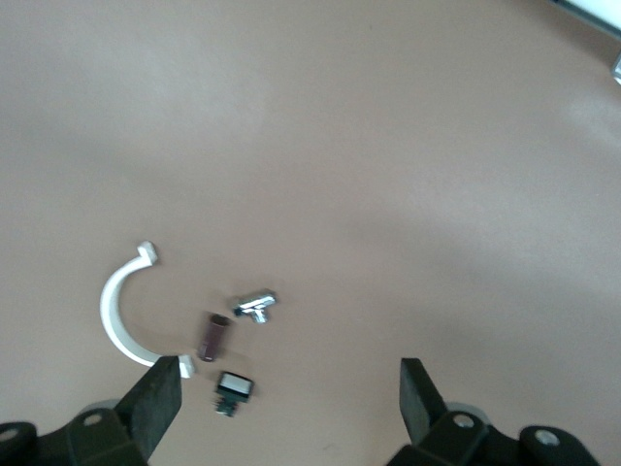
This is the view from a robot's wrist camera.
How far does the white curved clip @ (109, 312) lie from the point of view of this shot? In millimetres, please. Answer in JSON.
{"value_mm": 519}

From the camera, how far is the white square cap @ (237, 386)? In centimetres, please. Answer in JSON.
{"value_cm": 54}

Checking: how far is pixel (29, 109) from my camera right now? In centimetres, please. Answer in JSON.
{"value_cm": 48}

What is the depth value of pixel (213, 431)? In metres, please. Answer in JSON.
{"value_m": 0.58}

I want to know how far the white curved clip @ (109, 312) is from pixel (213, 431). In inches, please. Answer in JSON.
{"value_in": 10}

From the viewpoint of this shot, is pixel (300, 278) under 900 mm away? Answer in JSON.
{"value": true}

